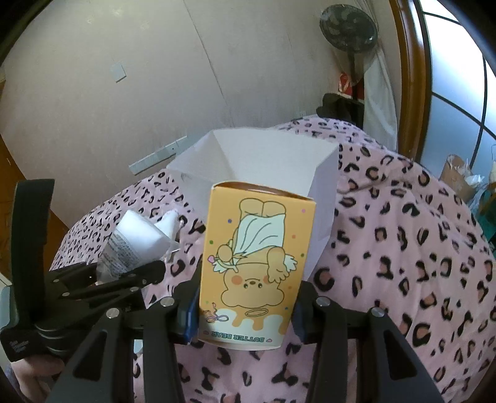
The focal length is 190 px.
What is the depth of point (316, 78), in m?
1.021
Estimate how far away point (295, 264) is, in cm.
8.3
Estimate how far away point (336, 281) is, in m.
0.255
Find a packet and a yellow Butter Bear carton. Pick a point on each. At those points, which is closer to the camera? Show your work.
Packet: pixel (133, 238), depth ≈ 15.3 cm
Yellow Butter Bear carton: pixel (257, 260), depth ≈ 8.3 cm
Compare the depths: 8.3 < 15.3
Closer to the camera: yellow Butter Bear carton
